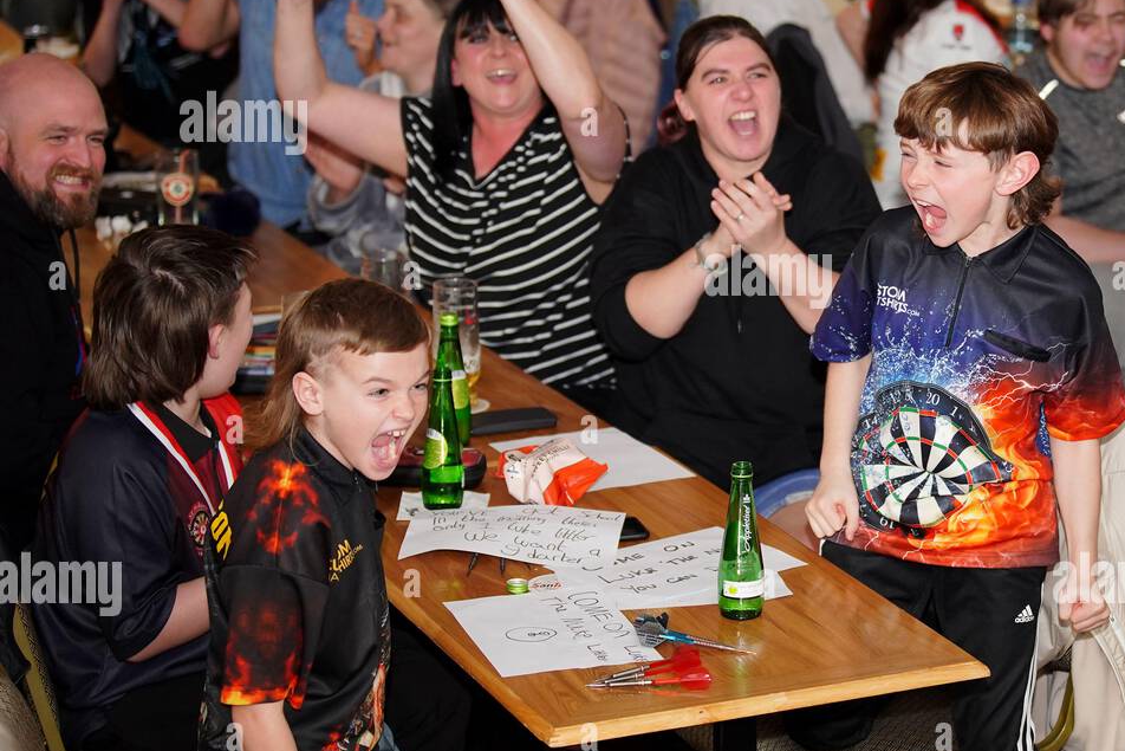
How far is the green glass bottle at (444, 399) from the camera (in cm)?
285.5
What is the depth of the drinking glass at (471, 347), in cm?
341.2
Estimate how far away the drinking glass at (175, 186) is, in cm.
437.5
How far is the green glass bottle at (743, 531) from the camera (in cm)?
245.5
